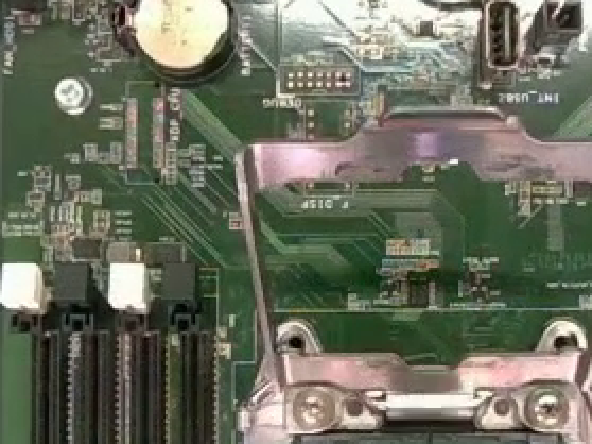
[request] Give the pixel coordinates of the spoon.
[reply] I don't see the spoon anywhere in the frame.
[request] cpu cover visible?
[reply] yep
